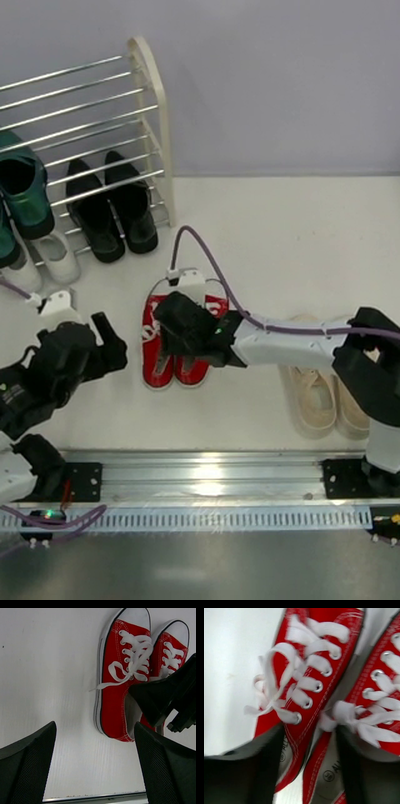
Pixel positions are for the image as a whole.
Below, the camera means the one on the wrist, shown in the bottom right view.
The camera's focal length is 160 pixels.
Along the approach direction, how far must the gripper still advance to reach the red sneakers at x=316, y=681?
It's 0.5 inches.
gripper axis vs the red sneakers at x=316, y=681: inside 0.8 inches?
no
